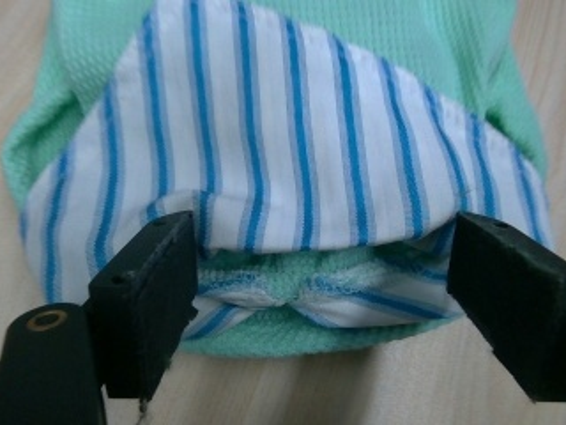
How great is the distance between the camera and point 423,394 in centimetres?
12.2

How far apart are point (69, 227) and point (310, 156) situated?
62mm

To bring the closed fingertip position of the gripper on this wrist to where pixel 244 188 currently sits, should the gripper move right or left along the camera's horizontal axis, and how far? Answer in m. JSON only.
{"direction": "left", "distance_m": 0.021}

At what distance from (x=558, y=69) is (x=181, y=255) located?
6.58 inches

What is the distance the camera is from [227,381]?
0.391 feet

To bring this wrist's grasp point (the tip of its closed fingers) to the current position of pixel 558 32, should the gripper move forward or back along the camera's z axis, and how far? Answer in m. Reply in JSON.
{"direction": "forward", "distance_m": 0.045}

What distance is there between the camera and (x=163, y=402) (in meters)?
0.117

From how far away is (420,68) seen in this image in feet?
0.353

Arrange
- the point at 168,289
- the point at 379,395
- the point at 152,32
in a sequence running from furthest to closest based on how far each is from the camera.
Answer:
the point at 379,395 > the point at 152,32 > the point at 168,289

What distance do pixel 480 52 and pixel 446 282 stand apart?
0.071 metres

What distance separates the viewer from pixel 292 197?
9.3 cm

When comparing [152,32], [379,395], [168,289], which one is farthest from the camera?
[379,395]

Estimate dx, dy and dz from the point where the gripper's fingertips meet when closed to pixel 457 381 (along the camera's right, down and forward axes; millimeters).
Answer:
(45, 48, 11)

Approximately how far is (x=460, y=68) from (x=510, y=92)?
2.8cm

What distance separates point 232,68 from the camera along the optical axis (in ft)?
0.310

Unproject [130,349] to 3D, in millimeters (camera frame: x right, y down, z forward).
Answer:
(-26, 23, 66)

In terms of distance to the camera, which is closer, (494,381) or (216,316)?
(216,316)

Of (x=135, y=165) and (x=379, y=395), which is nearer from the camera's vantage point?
(x=135, y=165)

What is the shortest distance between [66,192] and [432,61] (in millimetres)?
106

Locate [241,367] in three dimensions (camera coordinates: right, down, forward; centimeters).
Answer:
(-1.3, 4.9, 12.0)

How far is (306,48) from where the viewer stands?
93 millimetres

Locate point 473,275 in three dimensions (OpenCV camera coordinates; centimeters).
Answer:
(4.3, 1.4, 8.5)

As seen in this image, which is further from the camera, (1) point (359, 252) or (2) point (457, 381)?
(2) point (457, 381)

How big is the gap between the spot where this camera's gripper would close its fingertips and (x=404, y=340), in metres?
0.047

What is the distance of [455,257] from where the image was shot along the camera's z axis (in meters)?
0.091

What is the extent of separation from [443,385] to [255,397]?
61 millimetres

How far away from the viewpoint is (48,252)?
0.096 metres
